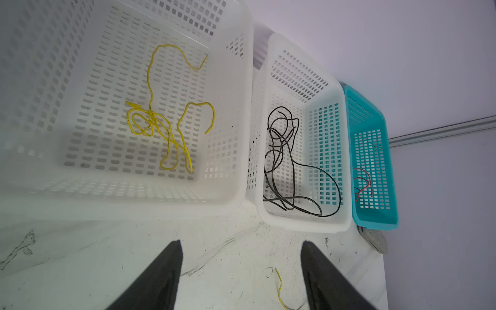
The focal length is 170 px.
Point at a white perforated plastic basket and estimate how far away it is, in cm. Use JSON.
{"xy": [293, 83], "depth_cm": 45.3}
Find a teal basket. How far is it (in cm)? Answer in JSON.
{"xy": [374, 207], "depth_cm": 55.9}
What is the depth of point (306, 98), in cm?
49.9
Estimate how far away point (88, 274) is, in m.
0.222
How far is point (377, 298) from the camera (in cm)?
57.2
